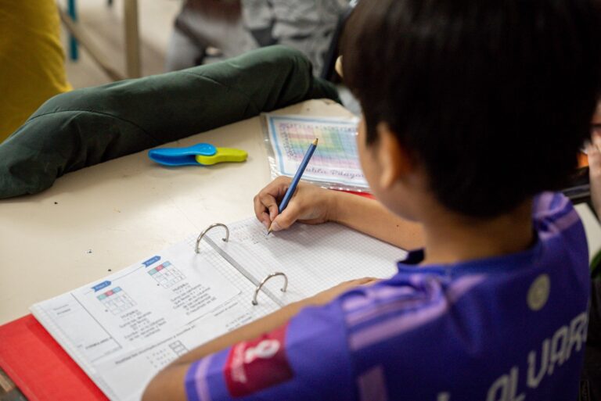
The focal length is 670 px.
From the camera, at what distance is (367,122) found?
63 cm

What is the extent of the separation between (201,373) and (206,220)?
17.1 inches

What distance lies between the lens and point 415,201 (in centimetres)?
63

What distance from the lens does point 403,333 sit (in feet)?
1.84

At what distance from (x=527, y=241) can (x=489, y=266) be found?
0.08 m

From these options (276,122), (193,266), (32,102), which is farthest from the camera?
(32,102)

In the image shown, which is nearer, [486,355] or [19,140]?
[486,355]

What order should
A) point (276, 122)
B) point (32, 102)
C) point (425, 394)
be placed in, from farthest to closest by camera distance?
1. point (32, 102)
2. point (276, 122)
3. point (425, 394)

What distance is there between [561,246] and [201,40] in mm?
1991

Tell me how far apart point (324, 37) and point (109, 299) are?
1.51 m

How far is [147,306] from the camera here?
2.83 feet

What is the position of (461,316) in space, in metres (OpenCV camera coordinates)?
(0.14, 0.10, 0.58)

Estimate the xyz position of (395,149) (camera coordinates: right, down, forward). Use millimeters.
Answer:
(84, -45, 592)

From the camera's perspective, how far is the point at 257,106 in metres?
1.34

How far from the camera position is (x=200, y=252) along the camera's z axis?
3.17ft

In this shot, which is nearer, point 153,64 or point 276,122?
point 276,122

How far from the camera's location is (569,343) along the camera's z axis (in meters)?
0.68

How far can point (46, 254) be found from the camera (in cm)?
94

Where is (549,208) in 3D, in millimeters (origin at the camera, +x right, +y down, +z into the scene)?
(273, 9, 731)

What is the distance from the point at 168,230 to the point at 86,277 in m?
0.15

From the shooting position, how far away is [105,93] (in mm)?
1125

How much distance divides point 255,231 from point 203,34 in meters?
1.57

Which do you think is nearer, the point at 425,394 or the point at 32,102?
the point at 425,394
